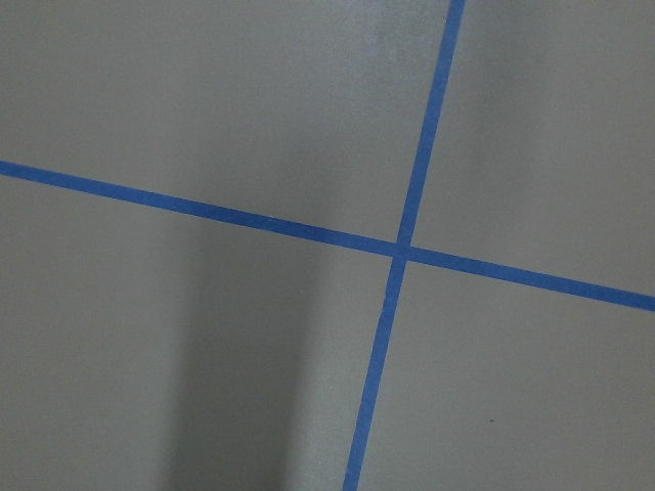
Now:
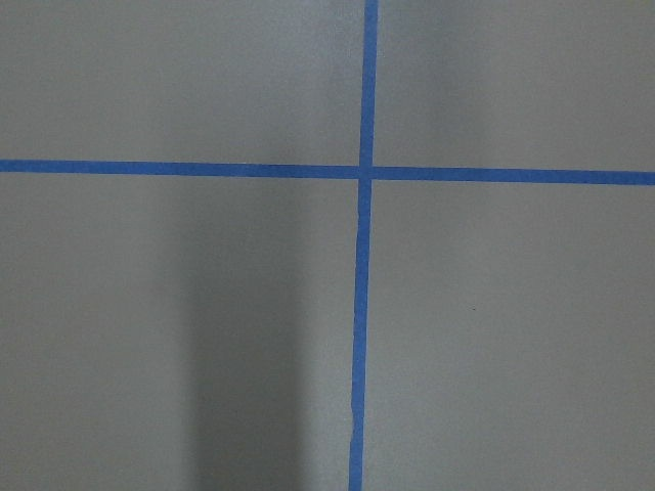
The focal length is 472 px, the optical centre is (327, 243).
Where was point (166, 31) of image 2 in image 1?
[211, 55]
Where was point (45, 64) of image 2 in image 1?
[72, 66]
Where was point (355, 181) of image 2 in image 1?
[389, 259]
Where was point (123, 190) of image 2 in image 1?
[134, 221]
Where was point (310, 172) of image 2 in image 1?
[341, 240]
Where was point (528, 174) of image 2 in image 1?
[577, 287]
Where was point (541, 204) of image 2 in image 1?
[585, 321]
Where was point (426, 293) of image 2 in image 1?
[442, 393]
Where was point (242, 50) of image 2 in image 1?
[291, 92]
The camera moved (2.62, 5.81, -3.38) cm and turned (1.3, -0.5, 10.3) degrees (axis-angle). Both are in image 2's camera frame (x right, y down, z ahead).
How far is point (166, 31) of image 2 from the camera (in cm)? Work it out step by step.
In image 1: (211, 55)
Lens distortion: small
With the camera's turn undone = (211, 55) rotated by (-1.3, 0.5, -10.3) degrees = (186, 91)
Parallax in y = 91 - 31 = 60 px
Pixels from centre = 91 - 243 = -152 px
Depth = (focal length × move down - pixels from centre × move ahead) / parallax = (472 × 5.81 - (-152) × (-3.38)) / 60 = (2742.32 - 513.76) / 60 = 2228.56 / 60 = 37.1 cm
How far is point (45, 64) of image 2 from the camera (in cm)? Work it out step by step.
In image 1: (72, 66)
Lens distortion: small
With the camera's turn undone = (72, 66) rotated by (-1.3, 0.5, -10.3) degrees = (53, 126)
Parallax in y = 126 - 64 = 62 px
Pixels from centre = 126 - 243 = -117 px
Depth = (focal length × move down - pixels from centre × move ahead) / parallax = (472 × 5.81 - (-117) × (-3.38)) / 62 = (2742.32 - 395.46) / 62 = 2346.86 / 62 = 37.9 cm
